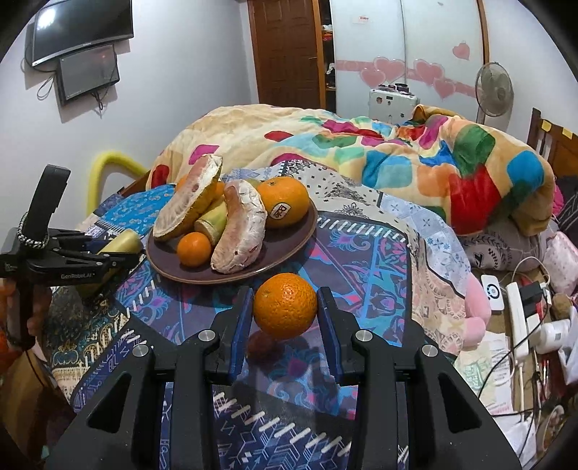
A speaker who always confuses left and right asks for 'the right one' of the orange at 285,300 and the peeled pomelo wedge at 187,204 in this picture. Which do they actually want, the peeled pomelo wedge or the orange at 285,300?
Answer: the peeled pomelo wedge
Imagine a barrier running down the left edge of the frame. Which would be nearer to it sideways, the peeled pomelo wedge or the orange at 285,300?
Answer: the peeled pomelo wedge
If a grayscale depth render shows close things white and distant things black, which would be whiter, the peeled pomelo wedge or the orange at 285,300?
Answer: the orange
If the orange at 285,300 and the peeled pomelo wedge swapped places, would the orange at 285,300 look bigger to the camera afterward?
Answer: no
